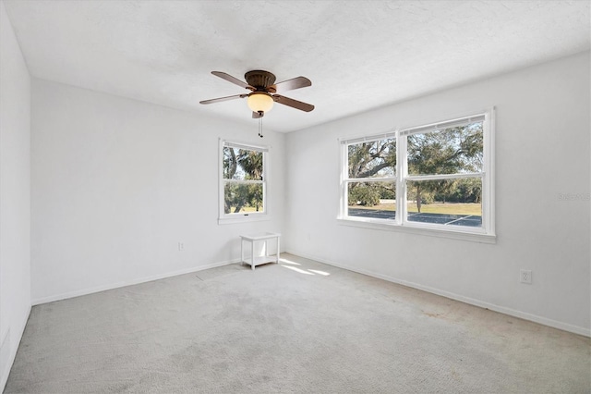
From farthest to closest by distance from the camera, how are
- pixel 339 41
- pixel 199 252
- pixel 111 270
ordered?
pixel 199 252
pixel 111 270
pixel 339 41

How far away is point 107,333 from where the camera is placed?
2.38 meters

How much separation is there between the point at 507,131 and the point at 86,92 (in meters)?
4.74

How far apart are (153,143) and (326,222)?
115 inches

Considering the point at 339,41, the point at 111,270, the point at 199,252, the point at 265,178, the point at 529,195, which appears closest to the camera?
the point at 339,41

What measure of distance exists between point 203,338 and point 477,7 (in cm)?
321

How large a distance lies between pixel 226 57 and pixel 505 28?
7.36ft

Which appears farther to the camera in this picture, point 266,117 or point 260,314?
point 266,117

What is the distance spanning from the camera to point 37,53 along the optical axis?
2471 mm

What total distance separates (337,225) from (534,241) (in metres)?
2.50

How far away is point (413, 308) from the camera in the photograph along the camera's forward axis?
115 inches

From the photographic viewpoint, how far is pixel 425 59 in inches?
100

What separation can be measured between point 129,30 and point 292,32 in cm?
125

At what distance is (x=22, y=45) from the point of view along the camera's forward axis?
2346 mm

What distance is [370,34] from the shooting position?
84.8 inches

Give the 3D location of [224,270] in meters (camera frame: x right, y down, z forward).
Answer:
(-1.10, 1.14, 4.27)

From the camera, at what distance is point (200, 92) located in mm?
3367

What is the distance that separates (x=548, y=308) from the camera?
257 centimetres

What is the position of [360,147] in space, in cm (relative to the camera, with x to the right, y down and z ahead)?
(103, -78, 435)

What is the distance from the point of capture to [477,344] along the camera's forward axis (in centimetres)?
222

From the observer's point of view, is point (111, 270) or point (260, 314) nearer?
point (260, 314)

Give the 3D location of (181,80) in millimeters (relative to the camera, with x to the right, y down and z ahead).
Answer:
(-1248, -1279, 3000)

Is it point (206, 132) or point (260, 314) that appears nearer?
point (260, 314)
